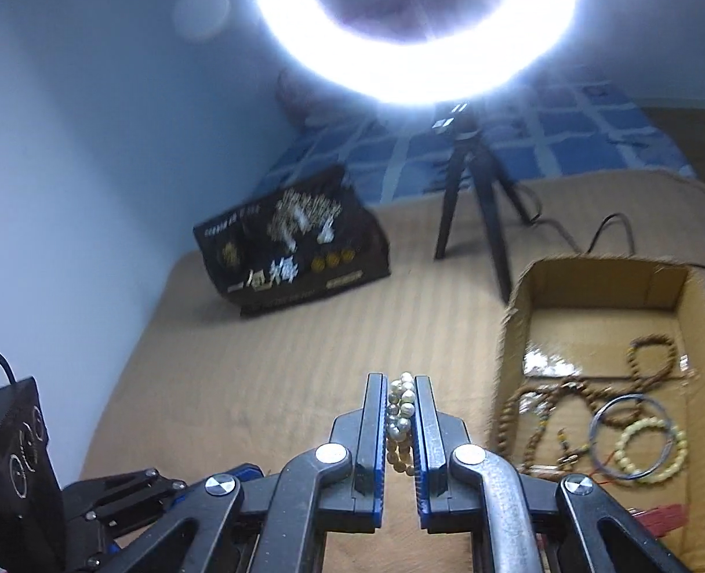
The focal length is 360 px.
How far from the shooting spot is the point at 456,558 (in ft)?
0.660

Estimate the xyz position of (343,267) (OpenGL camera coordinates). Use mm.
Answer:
(-11, 24, -435)

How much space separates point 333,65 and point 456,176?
6.43 inches

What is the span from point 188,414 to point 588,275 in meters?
0.496

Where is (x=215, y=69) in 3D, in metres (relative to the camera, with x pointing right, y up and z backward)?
(-0.401, 0.603, -0.814)

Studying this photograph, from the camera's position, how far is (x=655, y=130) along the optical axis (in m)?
0.440

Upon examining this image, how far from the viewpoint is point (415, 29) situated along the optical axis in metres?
0.227

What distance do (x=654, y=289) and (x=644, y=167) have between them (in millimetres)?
301

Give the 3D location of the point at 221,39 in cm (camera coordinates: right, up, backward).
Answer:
(-40.9, 72.2, -81.9)

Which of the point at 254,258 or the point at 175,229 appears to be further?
the point at 175,229

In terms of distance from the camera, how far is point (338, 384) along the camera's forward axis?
36.4cm

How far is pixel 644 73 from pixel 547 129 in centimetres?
111.3

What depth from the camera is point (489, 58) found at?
0.712ft

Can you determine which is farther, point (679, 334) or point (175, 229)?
point (175, 229)

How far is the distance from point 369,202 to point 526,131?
1.135 ft

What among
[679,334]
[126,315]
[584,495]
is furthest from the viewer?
[126,315]

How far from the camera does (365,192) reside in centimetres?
64.5

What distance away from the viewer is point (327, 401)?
14.00 inches

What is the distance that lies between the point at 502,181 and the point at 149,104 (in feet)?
2.502

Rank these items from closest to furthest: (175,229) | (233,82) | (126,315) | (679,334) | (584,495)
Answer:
1. (584,495)
2. (679,334)
3. (126,315)
4. (175,229)
5. (233,82)

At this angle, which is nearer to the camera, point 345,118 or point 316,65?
point 316,65

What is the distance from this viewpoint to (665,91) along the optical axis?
930 millimetres

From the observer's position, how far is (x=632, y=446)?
188mm
